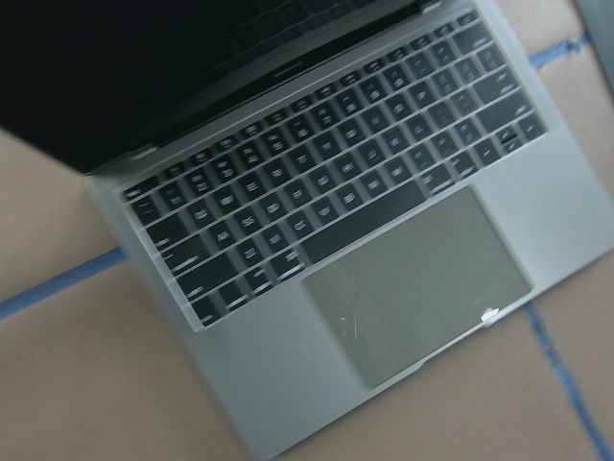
What distance separates the spot at pixel (x=380, y=67) from the camera?
A: 62.0 cm B: 30.8 cm C: 124.5 cm
B
From the camera's point of view, which is nearer: the spot at pixel (x=79, y=64) or the spot at pixel (x=366, y=81)?
A: the spot at pixel (x=79, y=64) B: the spot at pixel (x=366, y=81)
A
Where along the depth axis is the spot at pixel (x=207, y=378), counting from the camera?
A: 7.0 cm B: 28.8 cm C: 14.2 cm
B
Based on this photo, what's the distance between the spot at pixel (x=380, y=67) and the spot at pixel (x=34, y=156)?
A: 10.9 cm B: 23.8 cm
B
Compute the depth of the spot at pixel (x=152, y=211) in camera coordinates.
A: 68.9 cm B: 28.8 cm C: 44.5 cm D: 18.6 cm
B
Any idea how far the spot at pixel (x=207, y=378) is from the spot at pixel (x=312, y=248)?
A: 4.9 cm B: 2.3 cm C: 10.8 cm
C
